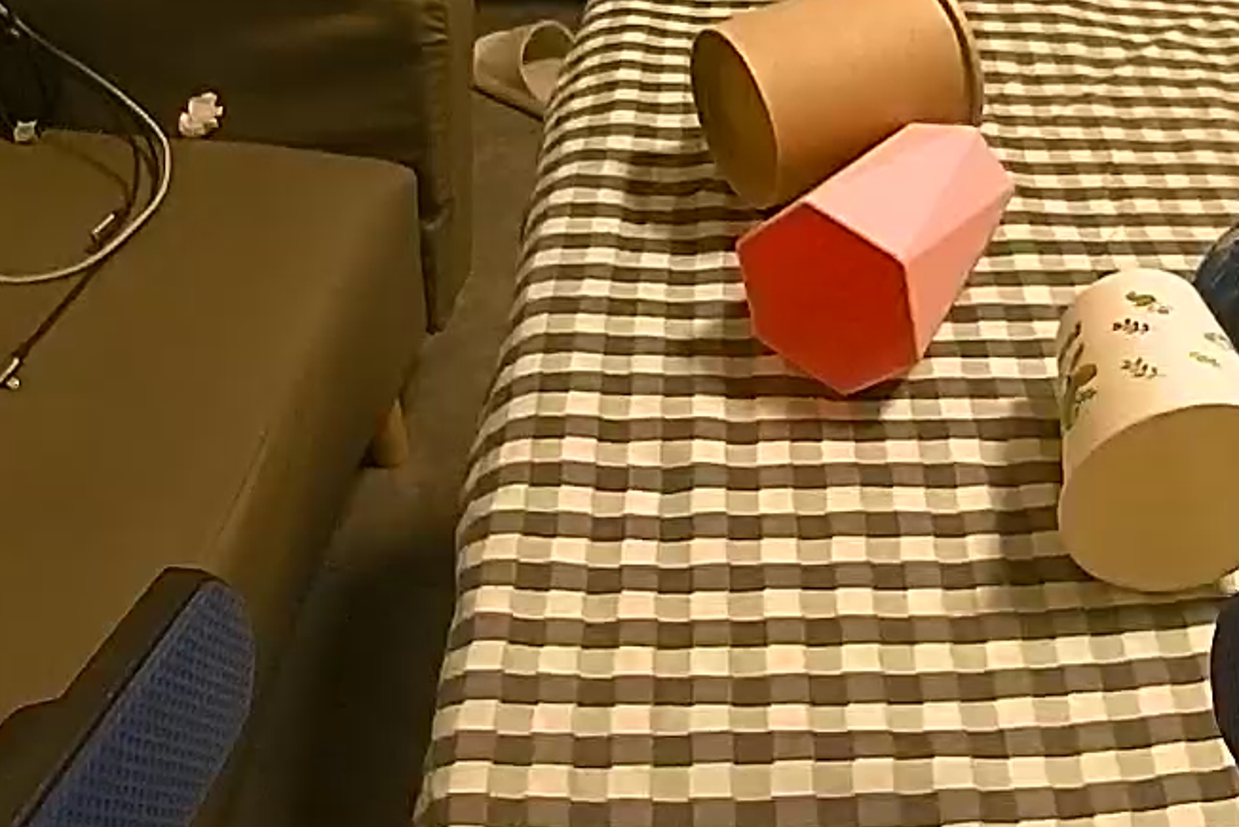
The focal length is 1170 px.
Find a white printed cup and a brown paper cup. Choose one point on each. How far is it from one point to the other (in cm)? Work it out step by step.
White printed cup: at (1173, 432), depth ≈ 28.7 cm
Brown paper cup: at (835, 76), depth ≈ 41.9 cm
Gap in the image plane ≈ 13.5 cm
Depth gap = 41.9 - 28.7 = 13.2 cm
Straight-line distance = sqrt(gap in the image plane^2 + depth gap^2) = sqrt(13.5^2 + 13.2^2) = 18.9 cm
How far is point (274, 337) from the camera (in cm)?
70.1
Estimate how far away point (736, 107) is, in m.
0.450
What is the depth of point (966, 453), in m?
0.360
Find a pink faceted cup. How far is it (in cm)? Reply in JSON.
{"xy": [873, 251], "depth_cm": 34.8}
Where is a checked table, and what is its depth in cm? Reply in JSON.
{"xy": [831, 812], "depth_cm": 26.4}
